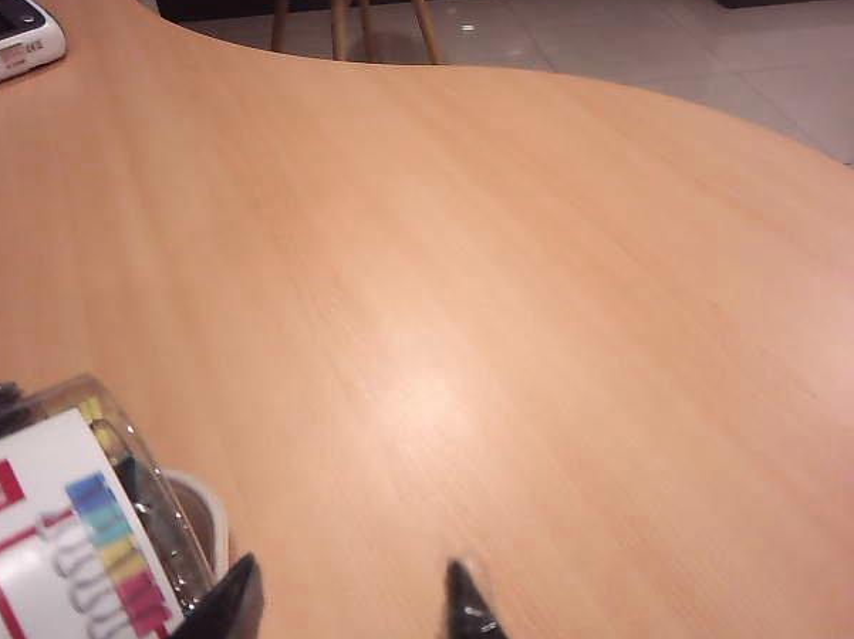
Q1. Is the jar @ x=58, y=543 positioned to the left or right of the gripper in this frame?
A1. From what I can see, left.

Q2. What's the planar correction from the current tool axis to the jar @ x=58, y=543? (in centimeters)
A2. It's 7.6 centimeters to the left and 4.7 centimeters down in the gripper's frame.

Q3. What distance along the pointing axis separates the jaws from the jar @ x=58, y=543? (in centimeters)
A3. Approximately 4.2 centimeters.

